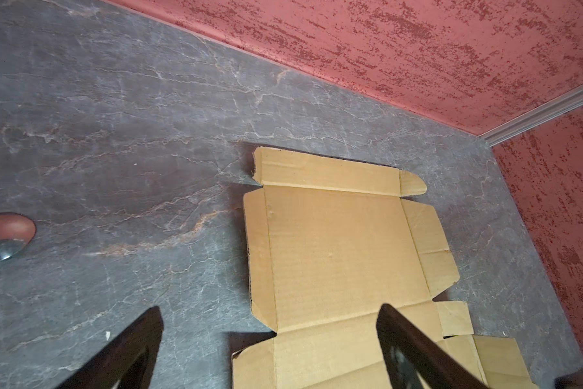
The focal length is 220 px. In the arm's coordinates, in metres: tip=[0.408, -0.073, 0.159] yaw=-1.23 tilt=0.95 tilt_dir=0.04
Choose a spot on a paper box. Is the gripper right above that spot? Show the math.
Paper box: at (340, 256)
Going straight down, the gripper lands at: (209, 308)
Error right in the image ≈ 0.171 m
Error up in the image ≈ 0.056 m
Image right, in the arm's axes = (cos(yaw), sin(yaw)) = (cos(-1.23), sin(-1.23)) = (0.334, -0.942)
Image up, in the arm's axes = (-sin(yaw), cos(yaw)) = (0.942, 0.334)
Move = error right · image right + error up · image up = 0.171 · (0.334, -0.942) + 0.056 · (0.942, 0.334) = (0.110, -0.142) m
Goal = tip + move = (0.408, -0.073) + (0.110, -0.142) = (0.518, -0.215) m
Length of the move = √(0.110² + (-0.142)²) = 0.180 m
Lined up (within 0.02 m)? 0.180 ≥ 0.02, so no
